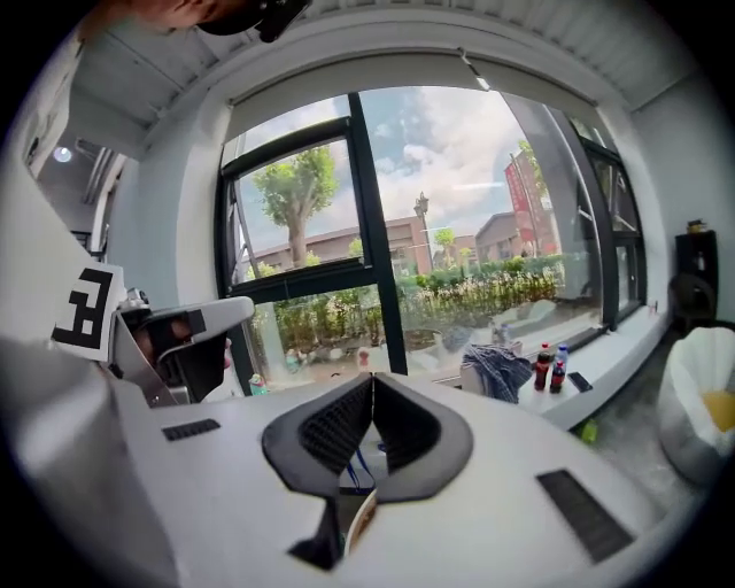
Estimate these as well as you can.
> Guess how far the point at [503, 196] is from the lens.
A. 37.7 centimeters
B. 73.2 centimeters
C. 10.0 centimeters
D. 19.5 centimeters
B
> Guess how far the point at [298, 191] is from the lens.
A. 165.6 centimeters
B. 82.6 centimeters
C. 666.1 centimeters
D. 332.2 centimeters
B
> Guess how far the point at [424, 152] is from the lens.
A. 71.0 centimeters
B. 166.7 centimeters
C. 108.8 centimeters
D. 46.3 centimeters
A
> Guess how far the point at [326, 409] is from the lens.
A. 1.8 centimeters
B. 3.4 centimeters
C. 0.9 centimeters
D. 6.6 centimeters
D
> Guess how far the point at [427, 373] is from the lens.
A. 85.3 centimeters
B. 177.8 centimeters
A
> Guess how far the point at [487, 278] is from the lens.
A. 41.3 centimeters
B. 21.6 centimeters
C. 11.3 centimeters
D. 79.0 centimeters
D
